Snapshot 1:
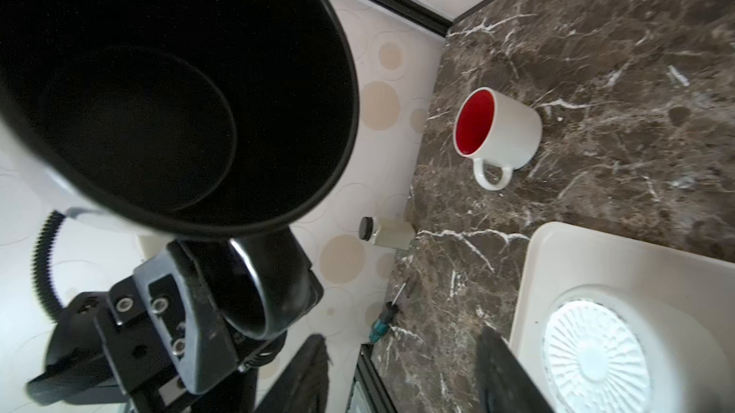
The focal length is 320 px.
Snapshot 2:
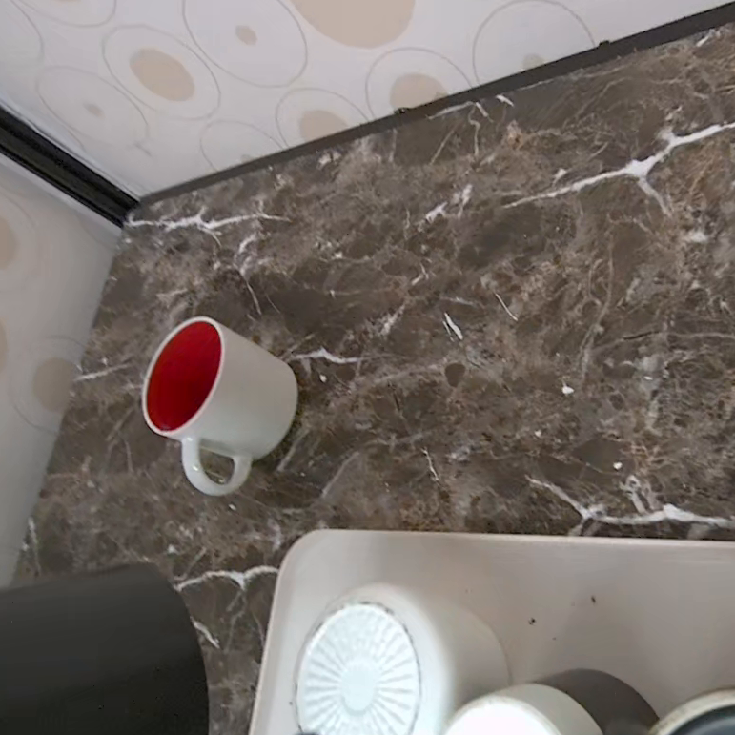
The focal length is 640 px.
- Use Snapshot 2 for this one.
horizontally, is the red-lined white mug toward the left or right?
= left
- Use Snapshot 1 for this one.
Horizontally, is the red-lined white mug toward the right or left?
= right
